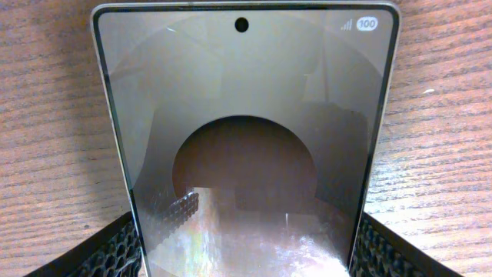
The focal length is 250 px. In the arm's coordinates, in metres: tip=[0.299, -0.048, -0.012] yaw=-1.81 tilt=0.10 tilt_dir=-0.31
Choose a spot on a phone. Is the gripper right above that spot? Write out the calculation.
Phone: at (247, 81)
Spot straight below the gripper: (245, 227)
Error right in the picture ≈ 0.000 m
Error up in the picture ≈ 0.056 m
Picture right, in the arm's axes = (cos(yaw), sin(yaw)) = (cos(-1.81), sin(-1.81)) = (-0.237, -0.972)
Picture up, in the arm's axes = (-sin(yaw), cos(yaw)) = (0.972, -0.237)
Move = error right · picture right + error up · picture up = 0.000 · (-0.237, -0.972) + 0.056 · (0.972, -0.237) = (0.054, -0.013) m
Target = tip + move = (0.299, -0.048) + (0.054, -0.013) = (0.353, -0.061) m
Distance to move = √(0.054² + (-0.013)²) = 0.056 m
Lined up (within 0.02 m)? 0.056 ≥ 0.02, so no
